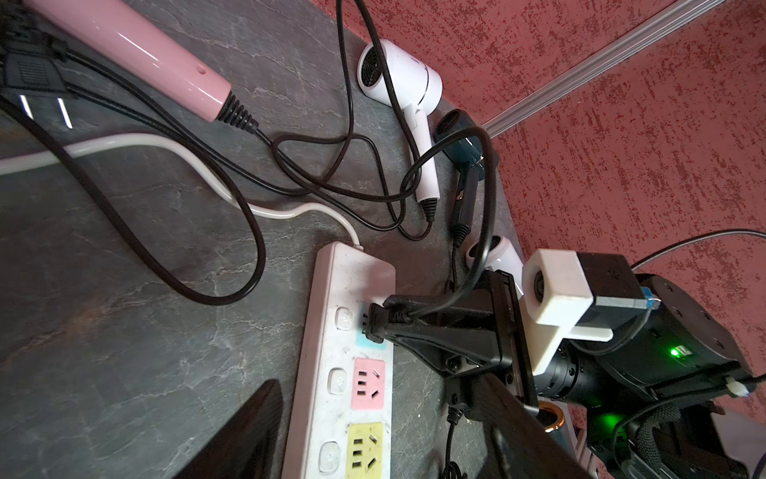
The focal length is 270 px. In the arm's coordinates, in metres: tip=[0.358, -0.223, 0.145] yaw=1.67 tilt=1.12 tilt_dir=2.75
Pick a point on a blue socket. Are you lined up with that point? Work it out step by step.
Blue socket: pixel (368, 343)
Going straight down, the gripper lands at: (245, 384)
Error right in the picture ~ 0.083 m
Error up in the picture ~ 0.028 m
Picture right, in the arm's axes = (cos(yaw), sin(yaw)) = (cos(1.67), sin(1.67)) = (-0.099, 0.995)
Picture up, in the arm's axes = (-sin(yaw), cos(yaw)) = (-0.995, -0.099)
Move = error right * picture right + error up * picture up = 0.083 * (-0.099, 0.995) + 0.028 * (-0.995, -0.099) = (-0.036, 0.080) m
Goal = tip + move = (0.358, -0.223) + (-0.036, 0.080) = (0.322, -0.143) m
Length of the move = sqrt((-0.036)**2 + 0.080**2) = 0.088 m
Lined up (within 0.02 m)? 0.088 >= 0.02, so no
